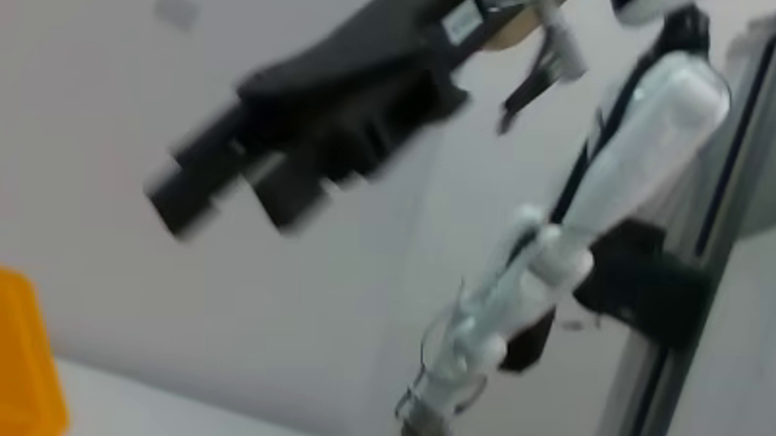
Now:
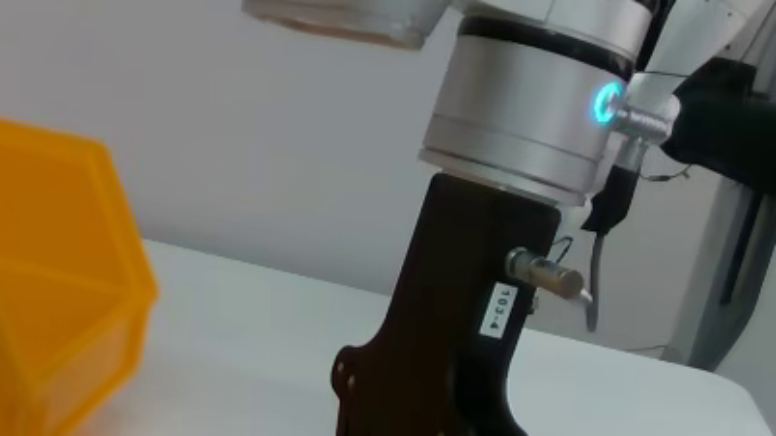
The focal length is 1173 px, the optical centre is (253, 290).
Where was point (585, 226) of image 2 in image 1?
[502, 366]
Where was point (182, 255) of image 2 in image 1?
[100, 380]
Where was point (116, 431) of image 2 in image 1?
out of view
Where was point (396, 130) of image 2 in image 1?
[315, 273]
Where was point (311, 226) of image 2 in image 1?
[229, 359]
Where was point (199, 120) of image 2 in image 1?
[127, 250]
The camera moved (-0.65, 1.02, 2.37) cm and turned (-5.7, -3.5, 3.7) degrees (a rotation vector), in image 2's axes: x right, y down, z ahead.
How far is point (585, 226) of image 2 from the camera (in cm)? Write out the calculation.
Match in image 1: (502, 366)
Lens distortion: small
Without the rotation = (502, 366) rotated by (5.7, 3.5, -3.7) degrees = (578, 231)
Shift in x = 578 - 585 = -7 px, too small to triangulate
Estimated depth ≈ 203.4 cm
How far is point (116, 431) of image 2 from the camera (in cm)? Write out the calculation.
Match in image 1: out of view, so can't triangulate
Estimated depth ≈ 51.7 cm
